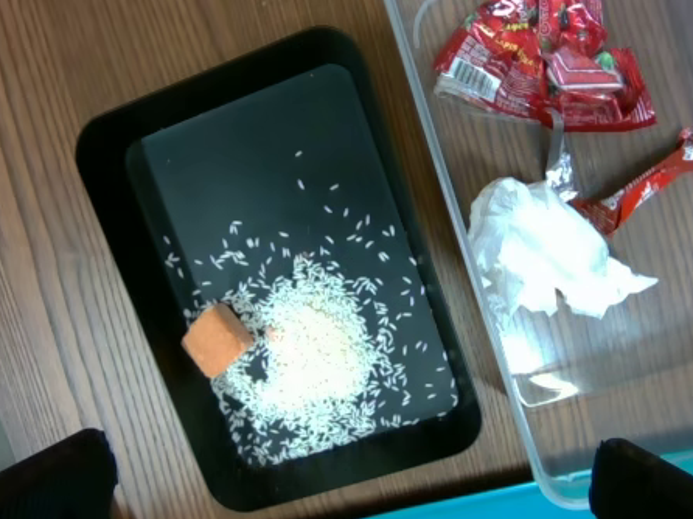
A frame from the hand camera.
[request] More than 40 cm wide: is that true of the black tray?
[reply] nope
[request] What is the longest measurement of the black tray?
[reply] 27.6 cm
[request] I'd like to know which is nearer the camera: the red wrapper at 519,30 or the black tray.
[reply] the red wrapper
